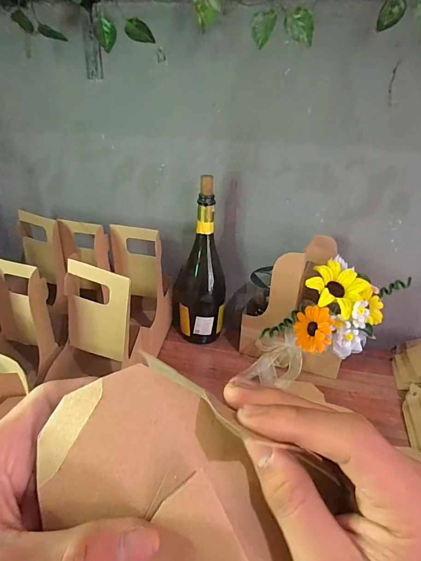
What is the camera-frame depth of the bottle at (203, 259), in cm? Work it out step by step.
Opposite edges: (212, 175), (193, 343)
Actual size across the view: about 31.4 cm
Apparent size = sqrt((212 - 193)^2 + (343 - 175)^2) = 169 px
Focal length: about 360 px
Depth = focal length * actual size / apparent size = 360 * 31.4 / 169 = 66.9 cm
